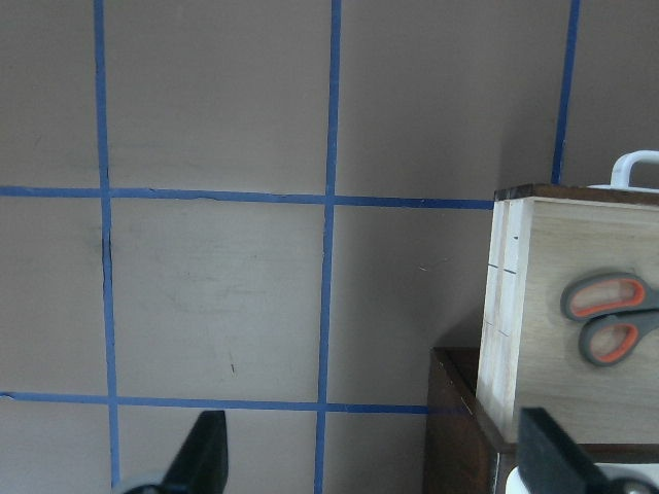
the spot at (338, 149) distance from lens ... 19.9 in.
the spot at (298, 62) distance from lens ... 19.4 in.
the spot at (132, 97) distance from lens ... 19.6 in.
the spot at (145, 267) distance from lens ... 20.7 in.
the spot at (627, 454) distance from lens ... 13.4 in.
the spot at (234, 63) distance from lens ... 19.4 in.
